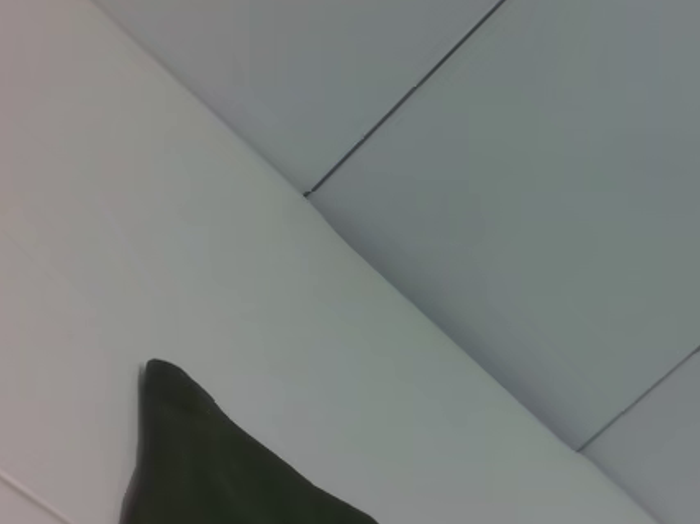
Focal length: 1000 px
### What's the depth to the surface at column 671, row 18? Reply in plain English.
It's 86 cm away.

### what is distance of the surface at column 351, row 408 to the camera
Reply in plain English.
About 61 cm.

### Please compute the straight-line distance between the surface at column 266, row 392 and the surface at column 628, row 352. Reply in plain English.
They're about 55 cm apart.

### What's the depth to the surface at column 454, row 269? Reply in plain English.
Approximately 94 cm.

